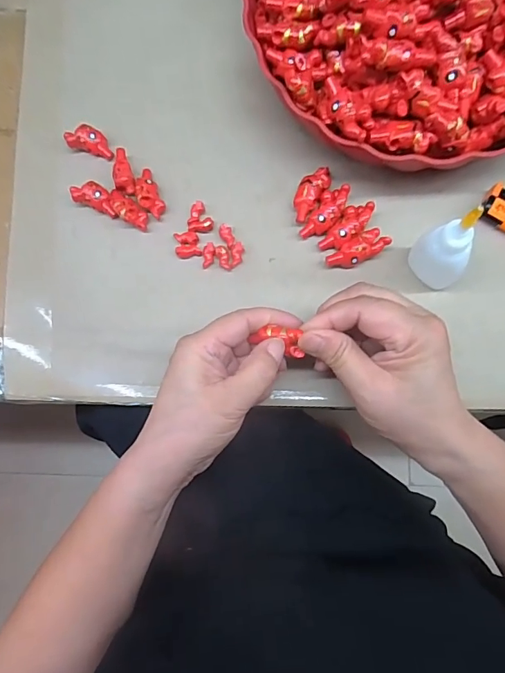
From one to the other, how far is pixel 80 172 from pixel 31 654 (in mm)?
335

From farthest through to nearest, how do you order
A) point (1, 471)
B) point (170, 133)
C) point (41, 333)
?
point (1, 471) > point (170, 133) > point (41, 333)

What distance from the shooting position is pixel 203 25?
36.5 centimetres

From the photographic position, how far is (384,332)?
0.25 metres

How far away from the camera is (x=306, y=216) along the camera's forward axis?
0.32 meters

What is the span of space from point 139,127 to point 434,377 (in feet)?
0.93

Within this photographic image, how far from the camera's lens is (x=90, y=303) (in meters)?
0.32

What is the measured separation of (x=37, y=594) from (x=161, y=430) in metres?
0.14

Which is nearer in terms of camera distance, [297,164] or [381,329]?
[381,329]

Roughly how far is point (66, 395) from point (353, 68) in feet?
0.93

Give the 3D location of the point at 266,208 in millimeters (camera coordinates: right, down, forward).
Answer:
(10, -91, 334)

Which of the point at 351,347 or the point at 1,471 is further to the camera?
the point at 1,471

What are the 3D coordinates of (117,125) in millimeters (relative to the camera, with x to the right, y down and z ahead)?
(-105, -160, 352)

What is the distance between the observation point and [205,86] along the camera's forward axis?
0.36 meters

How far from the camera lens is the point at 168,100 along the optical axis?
357 millimetres

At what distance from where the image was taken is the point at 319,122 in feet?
0.95

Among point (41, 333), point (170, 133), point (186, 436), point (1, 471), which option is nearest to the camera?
point (186, 436)

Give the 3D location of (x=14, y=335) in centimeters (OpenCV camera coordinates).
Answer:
(-18.0, 0.0, 32.1)

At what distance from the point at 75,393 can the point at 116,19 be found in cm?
30.2

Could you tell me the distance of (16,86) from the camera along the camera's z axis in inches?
14.39

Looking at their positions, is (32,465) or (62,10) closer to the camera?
(62,10)

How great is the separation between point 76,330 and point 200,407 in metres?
0.13

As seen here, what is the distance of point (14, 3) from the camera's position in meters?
0.38
